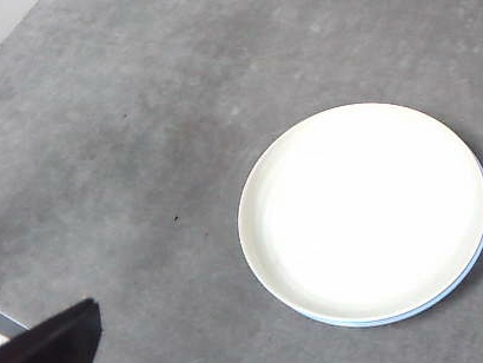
The side-to-side move that centers the gripper on the round cream-white matte plate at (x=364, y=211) is 0.060 m to the right.
The along-axis distance from the fingertips to the round cream-white matte plate works out to 0.314 m.
